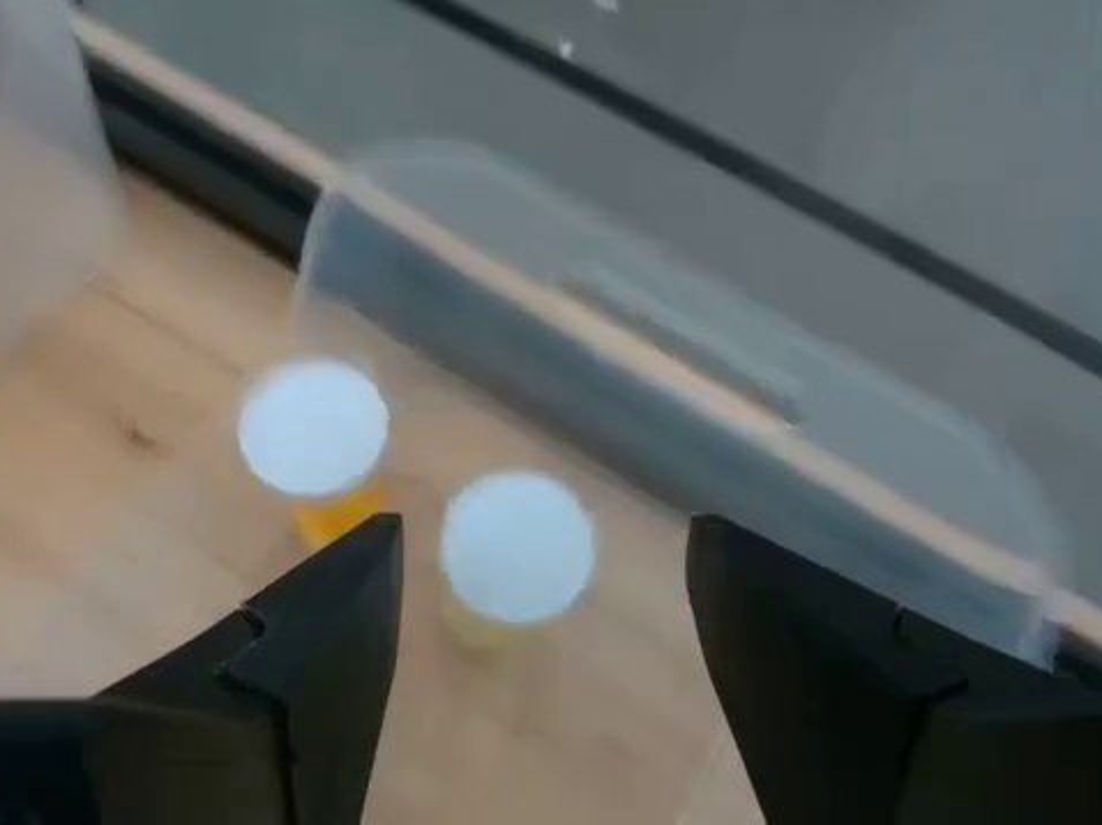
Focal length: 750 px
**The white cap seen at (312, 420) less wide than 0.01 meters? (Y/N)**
N.

